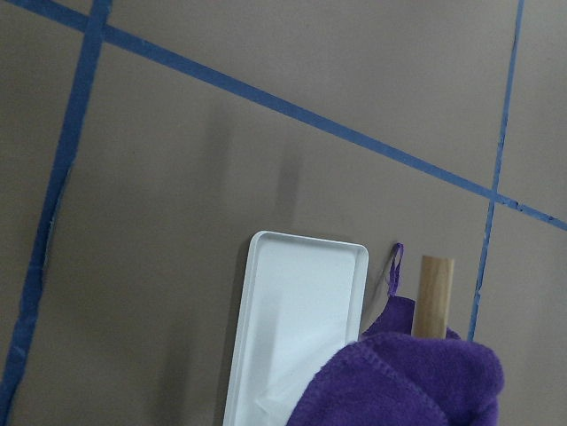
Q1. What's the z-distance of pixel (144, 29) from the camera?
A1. around 9.7 inches

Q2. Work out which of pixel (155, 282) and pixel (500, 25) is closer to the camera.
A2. pixel (155, 282)

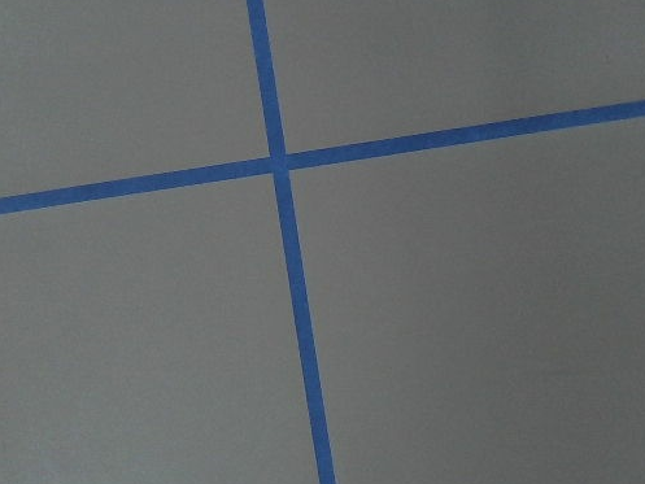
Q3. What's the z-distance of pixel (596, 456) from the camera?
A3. around 14.9 inches

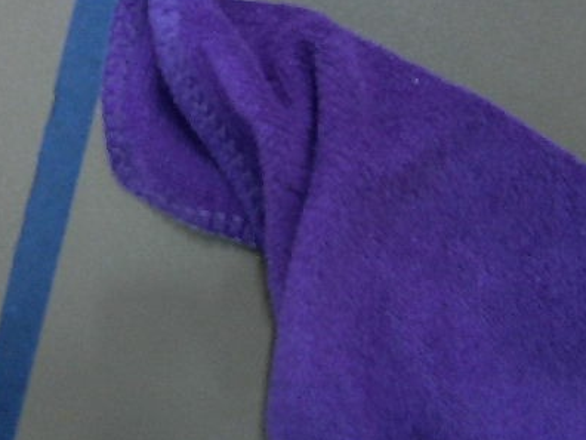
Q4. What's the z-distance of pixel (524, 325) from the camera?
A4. around 6.3 inches

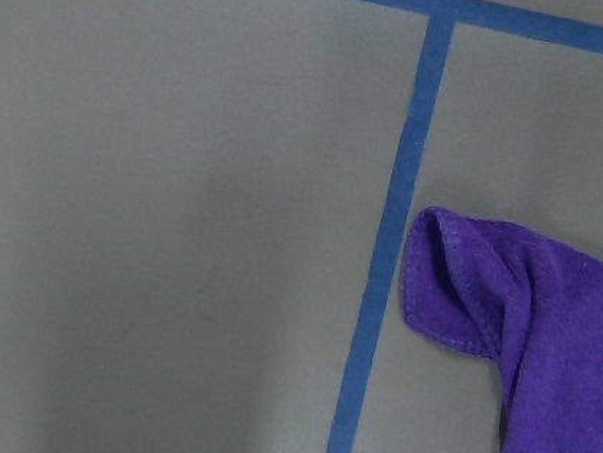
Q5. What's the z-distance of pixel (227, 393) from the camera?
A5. around 10.4 inches

